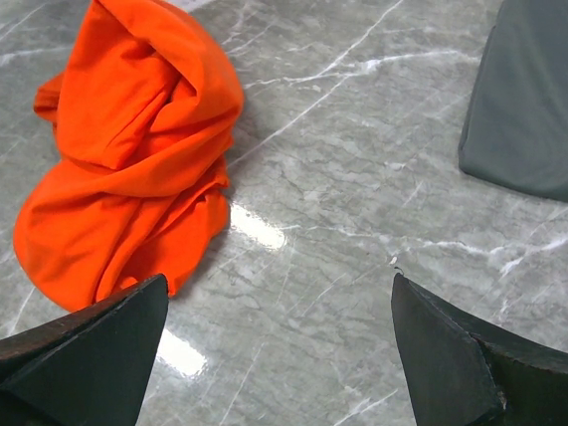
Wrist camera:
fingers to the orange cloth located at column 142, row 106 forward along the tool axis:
19.2 cm
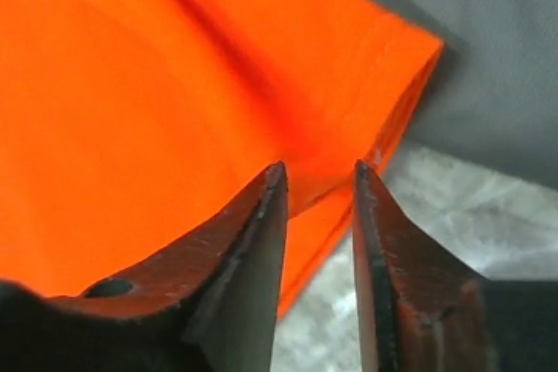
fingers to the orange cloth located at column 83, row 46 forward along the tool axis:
7.4 cm
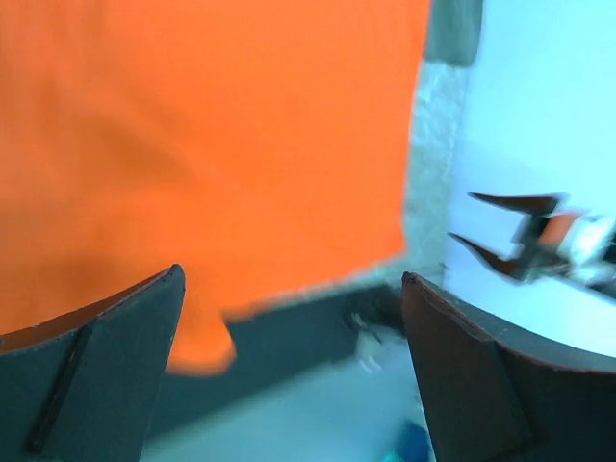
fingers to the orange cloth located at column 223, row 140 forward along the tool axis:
21.5 cm
